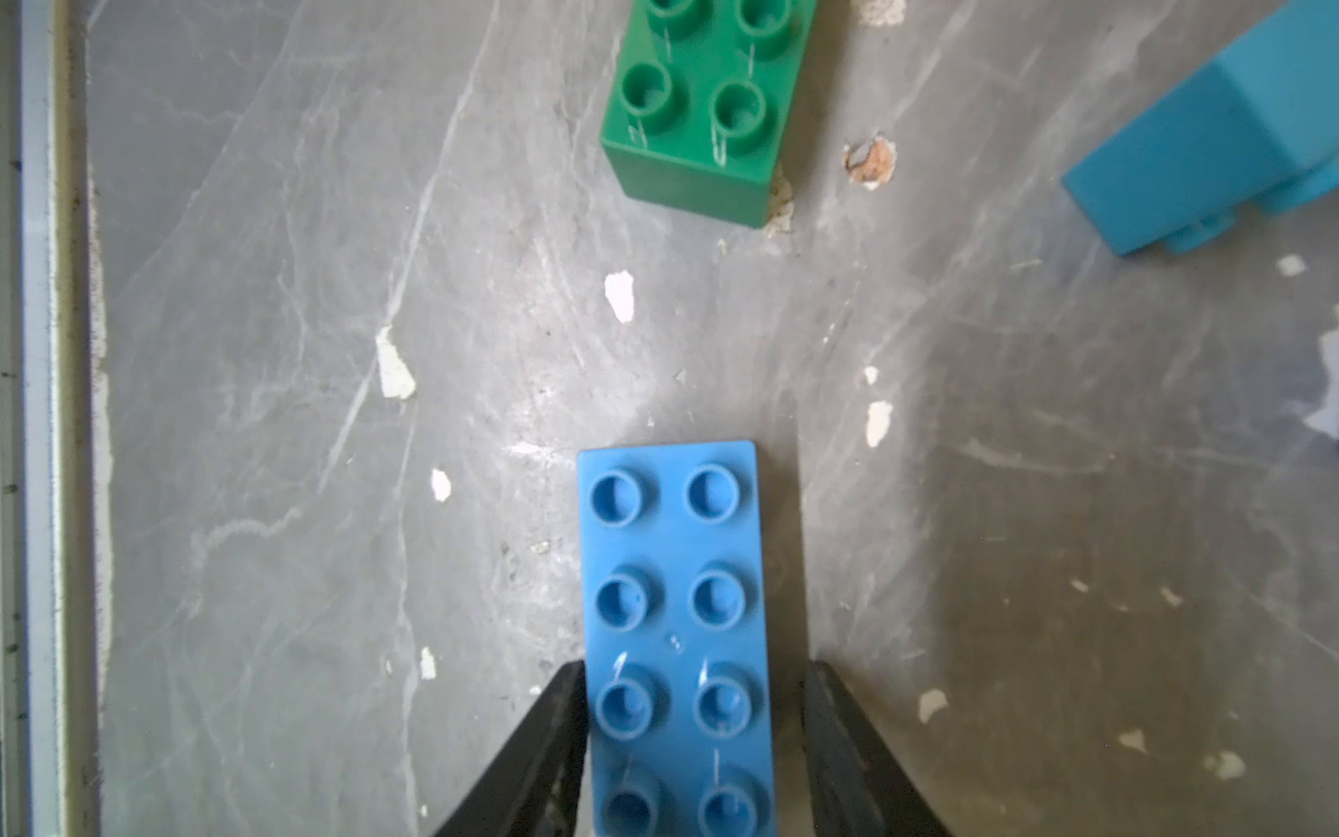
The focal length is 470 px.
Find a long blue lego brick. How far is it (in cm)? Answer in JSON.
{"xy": [671, 530], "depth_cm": 8.3}
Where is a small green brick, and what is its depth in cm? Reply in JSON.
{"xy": [708, 59], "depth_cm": 8.2}
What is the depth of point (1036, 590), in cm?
9.5
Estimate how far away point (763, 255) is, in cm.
10.2
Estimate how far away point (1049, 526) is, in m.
0.095
